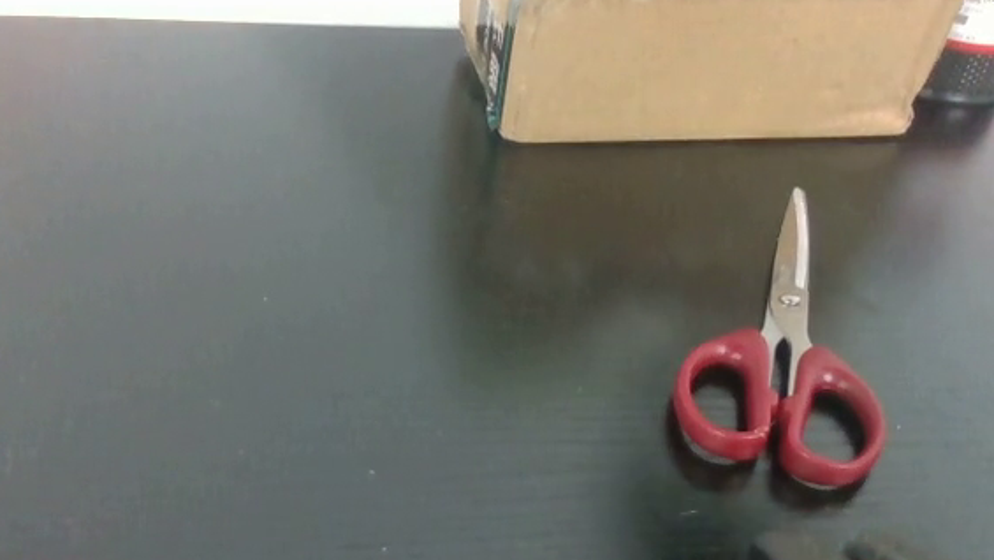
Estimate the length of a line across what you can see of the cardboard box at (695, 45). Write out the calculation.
True size ≈ 21.3 cm
Opposite edges: (467, 45), (942, 45)
Apparent size = 942 - 467 = 475 px
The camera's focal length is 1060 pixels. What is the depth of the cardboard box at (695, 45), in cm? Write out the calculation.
Distance = focal length × true size / apparent size = 1060 × 21.3 / 475 = 47.5 cm
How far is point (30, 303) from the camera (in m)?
0.358
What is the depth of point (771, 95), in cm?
47.7
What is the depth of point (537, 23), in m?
0.434
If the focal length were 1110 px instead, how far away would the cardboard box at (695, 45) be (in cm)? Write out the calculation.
Distance = focal length × true size / apparent size = 1110 × 21.3 / 475 = 49.8 cm
